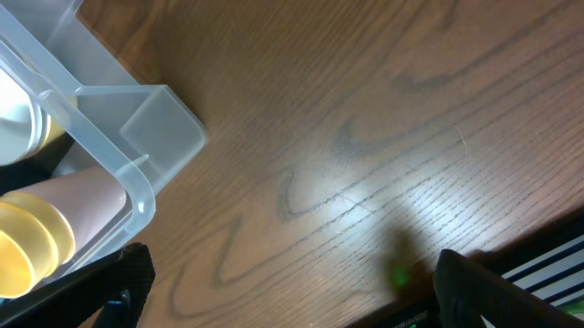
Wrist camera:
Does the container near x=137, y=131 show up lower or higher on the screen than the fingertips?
higher
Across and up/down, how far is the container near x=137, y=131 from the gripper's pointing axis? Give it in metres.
0.158 m left; 0.026 m down
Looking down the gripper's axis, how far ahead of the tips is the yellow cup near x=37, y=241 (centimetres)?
9.7 cm
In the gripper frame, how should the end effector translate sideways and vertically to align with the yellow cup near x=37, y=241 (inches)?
7.2 in left; 2.7 in down
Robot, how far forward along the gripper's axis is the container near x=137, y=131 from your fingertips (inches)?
8.5 in
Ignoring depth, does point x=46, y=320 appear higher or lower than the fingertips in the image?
lower
